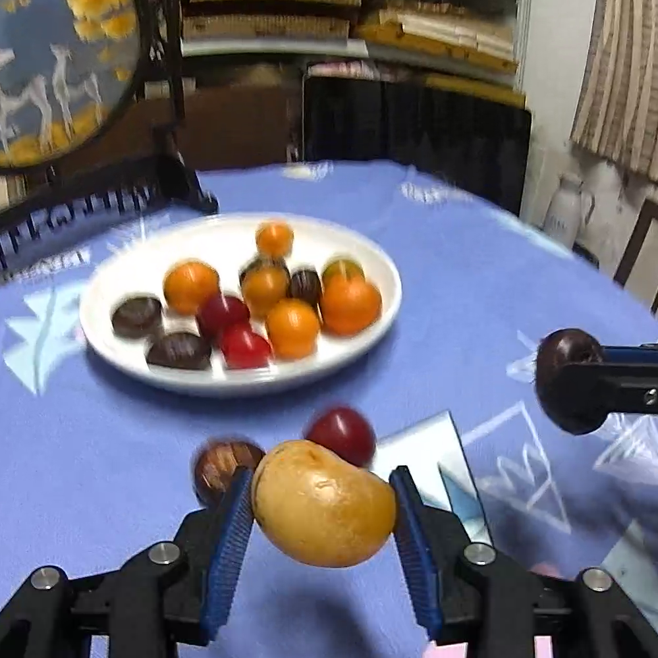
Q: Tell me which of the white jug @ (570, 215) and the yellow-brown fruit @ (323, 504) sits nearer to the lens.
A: The yellow-brown fruit is in front.
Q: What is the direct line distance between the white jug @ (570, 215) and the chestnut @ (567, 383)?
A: 147.2 cm
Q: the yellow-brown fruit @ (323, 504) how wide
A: Just about 4.0 cm.
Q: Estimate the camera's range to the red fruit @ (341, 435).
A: Its depth is about 19.9 cm.
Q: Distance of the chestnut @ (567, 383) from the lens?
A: 13.4 cm or so.
